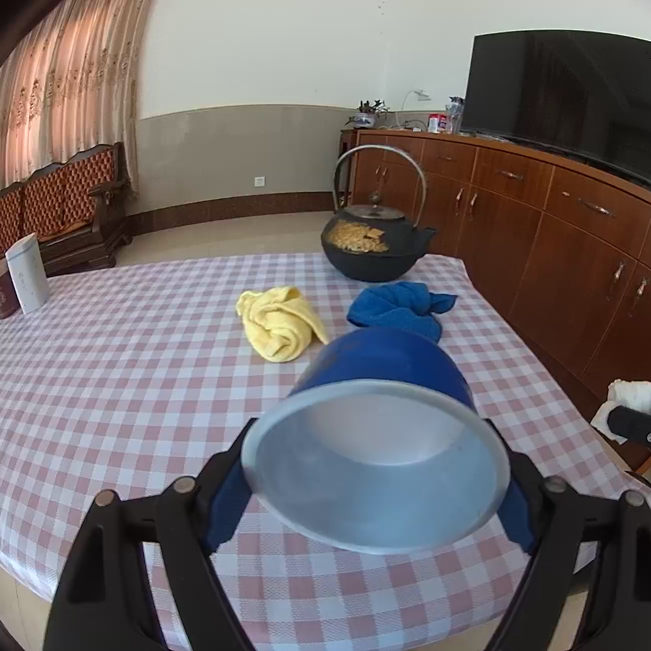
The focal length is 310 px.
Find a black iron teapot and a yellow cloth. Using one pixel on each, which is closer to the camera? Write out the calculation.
Black iron teapot: at (372, 243), depth ≈ 37.6 cm
Yellow cloth: at (280, 322), depth ≈ 27.2 cm
Compare the depths: 27.2 < 37.6
Closer: yellow cloth
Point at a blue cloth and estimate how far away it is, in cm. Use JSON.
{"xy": [405, 306], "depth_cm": 32.8}
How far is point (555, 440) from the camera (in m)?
0.23
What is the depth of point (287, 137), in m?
2.04
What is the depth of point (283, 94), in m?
1.79
